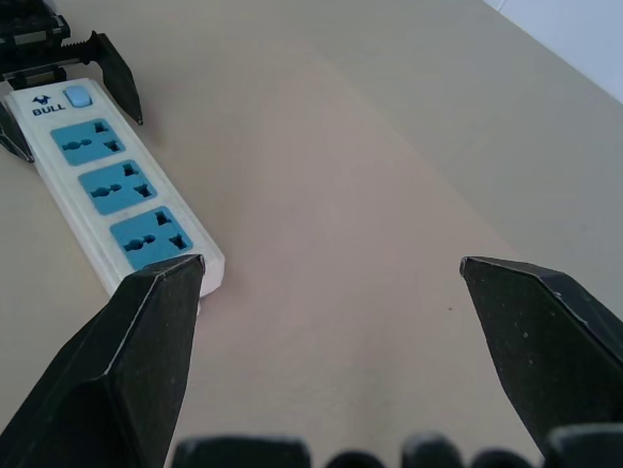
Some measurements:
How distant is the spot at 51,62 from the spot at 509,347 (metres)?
roughly 0.313 m
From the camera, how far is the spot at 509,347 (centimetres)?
The spot at 509,347 sits about 8.4 cm away.
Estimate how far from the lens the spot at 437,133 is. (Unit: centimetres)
Its depth is about 39.2 cm.
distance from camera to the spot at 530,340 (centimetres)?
Depth: 7.7 cm.
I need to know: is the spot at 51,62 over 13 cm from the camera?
yes
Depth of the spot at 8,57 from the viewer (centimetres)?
About 25.5 cm from the camera.
